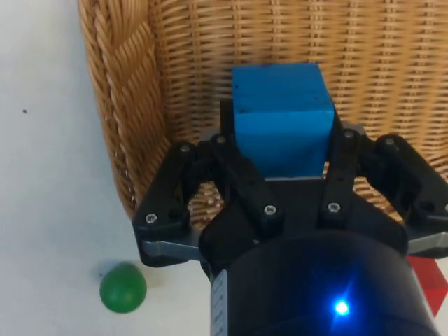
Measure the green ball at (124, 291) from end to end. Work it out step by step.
Physical size ≈ 4.1 cm
Opposite edges: (110, 271), (135, 308)
Size in pixels = √((135 - 110)² + (308 - 271)²) = 45 px
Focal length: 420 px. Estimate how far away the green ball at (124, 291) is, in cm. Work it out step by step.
Distance = focal length · physical size / size in pixels = 420 · 4.1 / 45 = 38.3 cm
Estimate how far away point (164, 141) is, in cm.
31.1
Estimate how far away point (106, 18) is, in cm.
22.4
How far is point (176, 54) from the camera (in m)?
0.278
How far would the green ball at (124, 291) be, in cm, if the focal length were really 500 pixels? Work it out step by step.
Distance = focal length · physical size / size in pixels = 500 · 4.1 / 45 = 45.6 cm
